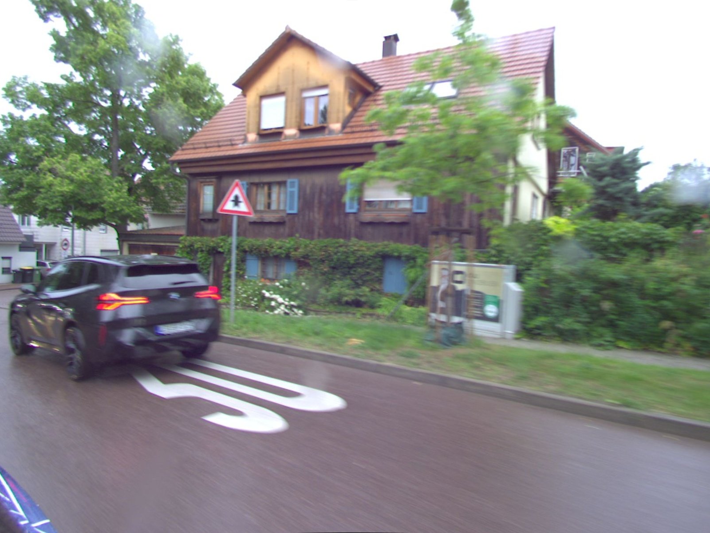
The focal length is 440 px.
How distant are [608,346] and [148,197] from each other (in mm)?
22942

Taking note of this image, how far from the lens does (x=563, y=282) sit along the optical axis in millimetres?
9221

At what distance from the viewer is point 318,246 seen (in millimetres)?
14285

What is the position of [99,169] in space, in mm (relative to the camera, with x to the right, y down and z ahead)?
(-11657, -4306, 20201)

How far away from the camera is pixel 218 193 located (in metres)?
16.9

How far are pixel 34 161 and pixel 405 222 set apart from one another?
657 inches

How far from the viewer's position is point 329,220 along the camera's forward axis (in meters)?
14.6

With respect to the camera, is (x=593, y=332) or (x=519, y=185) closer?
(x=519, y=185)

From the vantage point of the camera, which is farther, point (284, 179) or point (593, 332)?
point (284, 179)

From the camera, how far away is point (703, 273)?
26.1 feet

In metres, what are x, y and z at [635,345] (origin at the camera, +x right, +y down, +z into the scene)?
(5.17, 1.42, 8.16)

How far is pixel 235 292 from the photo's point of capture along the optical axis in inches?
242

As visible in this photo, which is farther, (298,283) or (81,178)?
(81,178)

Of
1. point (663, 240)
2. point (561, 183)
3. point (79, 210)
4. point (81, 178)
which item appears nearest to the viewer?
point (561, 183)

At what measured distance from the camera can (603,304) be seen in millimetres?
8638

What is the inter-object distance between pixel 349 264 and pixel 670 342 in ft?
27.4

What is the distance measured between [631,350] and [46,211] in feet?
68.9

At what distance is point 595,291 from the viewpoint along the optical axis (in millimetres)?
8686

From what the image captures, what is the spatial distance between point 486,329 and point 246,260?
9.64m

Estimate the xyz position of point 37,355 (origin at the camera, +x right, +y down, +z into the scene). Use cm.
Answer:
(-516, 141, 720)

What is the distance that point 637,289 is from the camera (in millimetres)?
8324

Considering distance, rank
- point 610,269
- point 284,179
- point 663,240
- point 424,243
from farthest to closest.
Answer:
1. point 284,179
2. point 424,243
3. point 663,240
4. point 610,269

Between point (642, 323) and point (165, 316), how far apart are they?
26.0ft
